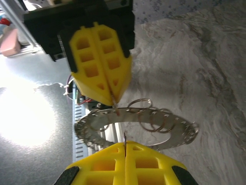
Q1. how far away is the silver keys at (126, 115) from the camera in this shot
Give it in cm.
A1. about 12.4 cm

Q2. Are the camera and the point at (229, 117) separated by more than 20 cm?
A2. yep

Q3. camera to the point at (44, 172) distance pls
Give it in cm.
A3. about 36.0 cm

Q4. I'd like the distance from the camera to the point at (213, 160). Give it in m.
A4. about 0.322 m

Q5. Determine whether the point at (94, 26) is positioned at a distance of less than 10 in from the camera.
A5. yep

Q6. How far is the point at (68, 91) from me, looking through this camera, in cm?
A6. about 48.4 cm

